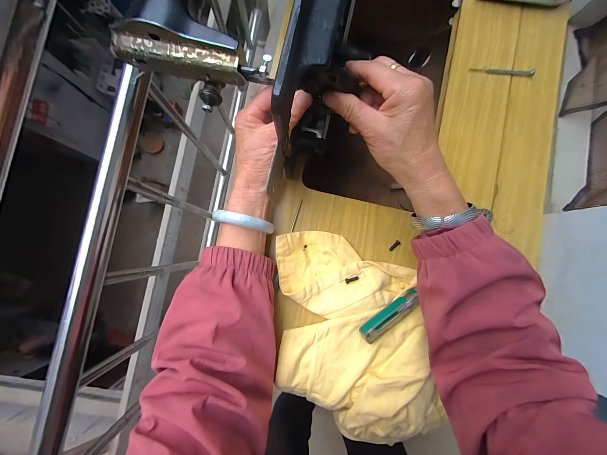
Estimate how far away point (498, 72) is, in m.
0.39
